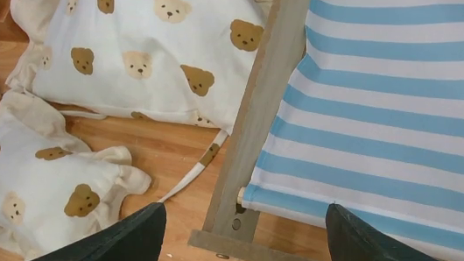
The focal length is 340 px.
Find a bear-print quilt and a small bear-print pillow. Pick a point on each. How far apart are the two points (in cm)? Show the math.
Bear-print quilt: pixel (151, 39), depth ≈ 35.7 cm
Small bear-print pillow: pixel (52, 192), depth ≈ 37.9 cm
Offset across the image ≈ 20.1 cm
Depth offset = 37.9 - 35.7 = 2.2 cm
Total distance = √(offset across the image² + depth offset²) = √(20.1² + 2.2²) = 20.2 cm
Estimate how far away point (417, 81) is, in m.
0.334
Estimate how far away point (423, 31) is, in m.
0.344
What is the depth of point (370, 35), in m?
0.359
